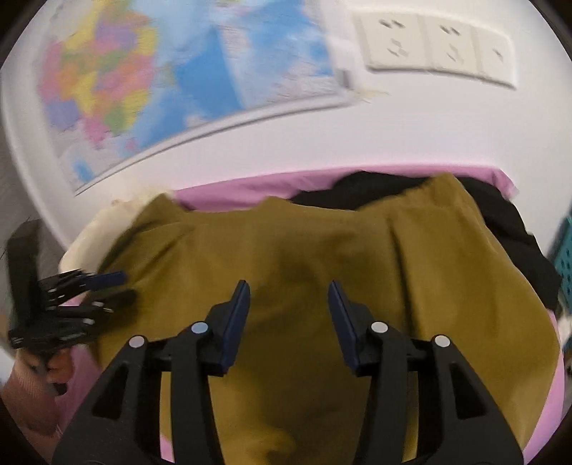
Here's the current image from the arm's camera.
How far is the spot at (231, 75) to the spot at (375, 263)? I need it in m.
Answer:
0.257 m
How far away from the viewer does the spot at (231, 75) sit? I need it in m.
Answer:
0.213 m
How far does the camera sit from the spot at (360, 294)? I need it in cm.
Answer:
13.2 cm
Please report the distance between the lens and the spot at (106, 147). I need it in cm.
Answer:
32.4 cm
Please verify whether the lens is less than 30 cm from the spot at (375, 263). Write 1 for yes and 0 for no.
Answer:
1
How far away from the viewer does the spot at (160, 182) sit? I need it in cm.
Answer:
36.2 cm
